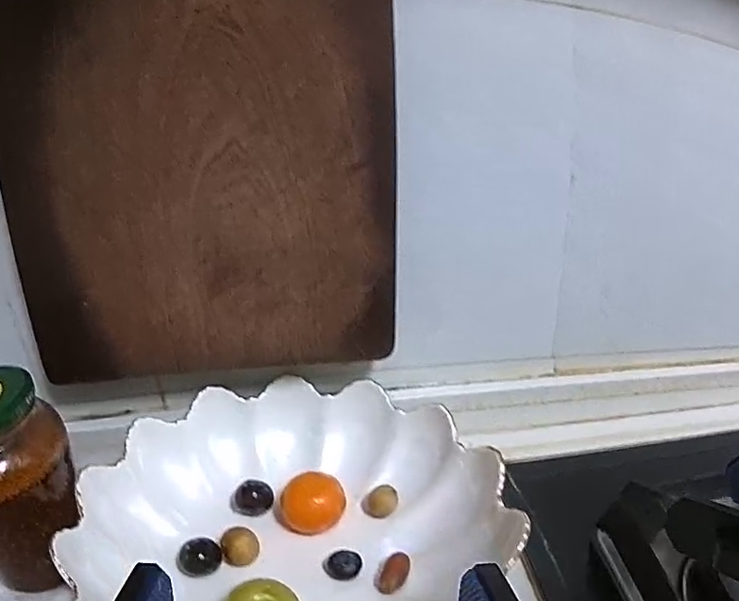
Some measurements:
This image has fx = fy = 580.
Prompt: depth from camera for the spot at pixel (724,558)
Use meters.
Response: Roughly 0.129 m.

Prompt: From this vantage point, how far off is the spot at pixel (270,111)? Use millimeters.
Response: Roughly 347 mm.

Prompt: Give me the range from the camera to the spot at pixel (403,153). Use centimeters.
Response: Roughly 40.2 cm.

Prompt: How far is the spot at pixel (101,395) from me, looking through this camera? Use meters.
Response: Roughly 0.438 m.

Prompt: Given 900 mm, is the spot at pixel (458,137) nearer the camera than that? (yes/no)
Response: Yes.

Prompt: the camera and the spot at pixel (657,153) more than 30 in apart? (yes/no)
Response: No.

